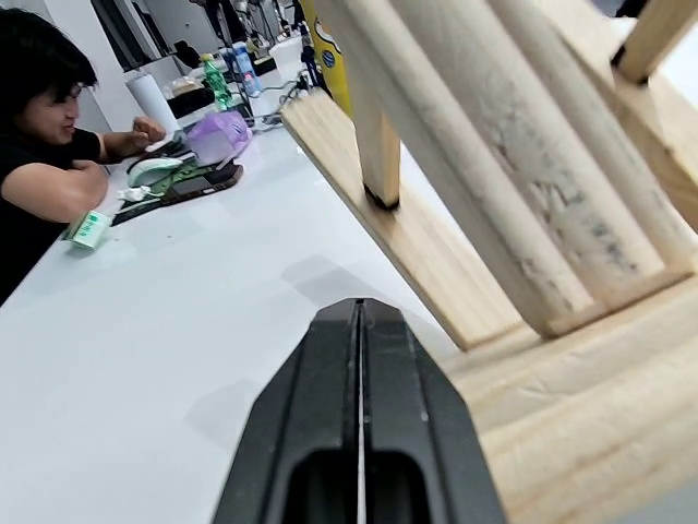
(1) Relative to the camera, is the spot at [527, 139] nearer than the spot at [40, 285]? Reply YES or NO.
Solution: YES.
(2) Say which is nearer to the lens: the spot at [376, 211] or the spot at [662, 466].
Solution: The spot at [662, 466].
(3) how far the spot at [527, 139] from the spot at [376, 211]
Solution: About 8.5 cm.
